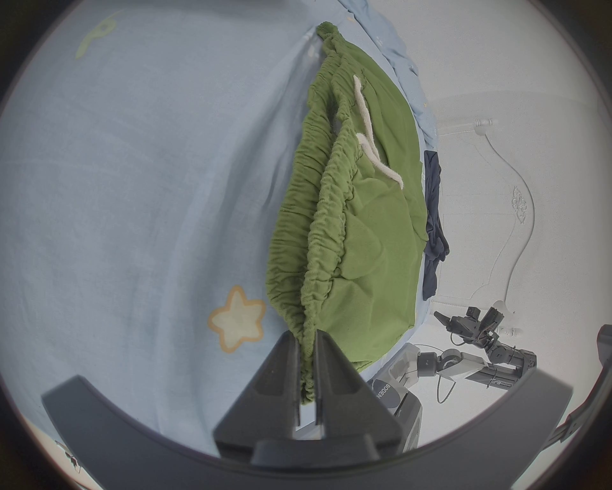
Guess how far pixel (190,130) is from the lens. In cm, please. 5.8 cm
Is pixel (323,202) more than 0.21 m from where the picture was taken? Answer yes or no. no
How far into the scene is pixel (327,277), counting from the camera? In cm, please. 9.1 cm
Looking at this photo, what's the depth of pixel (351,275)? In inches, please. 4.0 in
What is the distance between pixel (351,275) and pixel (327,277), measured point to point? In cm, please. 2.1 cm
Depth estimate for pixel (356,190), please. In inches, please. 4.5 in
